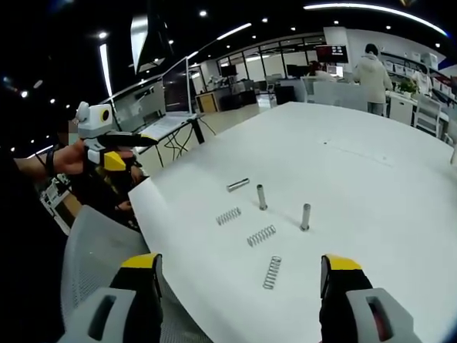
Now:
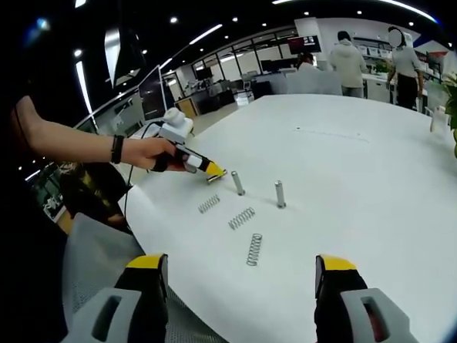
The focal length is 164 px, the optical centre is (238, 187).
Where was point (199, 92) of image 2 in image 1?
[222, 89]
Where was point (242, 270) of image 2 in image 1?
[257, 293]
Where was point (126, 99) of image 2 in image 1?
[148, 86]
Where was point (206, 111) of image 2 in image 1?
[227, 108]
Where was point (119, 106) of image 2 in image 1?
[140, 93]
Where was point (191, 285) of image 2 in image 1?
[200, 300]
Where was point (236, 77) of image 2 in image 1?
[261, 78]
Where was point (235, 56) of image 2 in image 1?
[261, 57]
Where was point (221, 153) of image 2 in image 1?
[243, 158]
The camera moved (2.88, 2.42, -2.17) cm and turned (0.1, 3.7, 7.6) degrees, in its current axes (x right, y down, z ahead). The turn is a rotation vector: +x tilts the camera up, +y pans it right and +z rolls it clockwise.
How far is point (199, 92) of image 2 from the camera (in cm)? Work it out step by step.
Same point in image 1: (222, 89)
Lens distortion: too large to triangulate
Depth: about 447.4 cm
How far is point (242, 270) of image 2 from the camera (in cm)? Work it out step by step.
Same point in image 1: (257, 293)
Lens distortion: too large to triangulate
Depth: about 22.7 cm
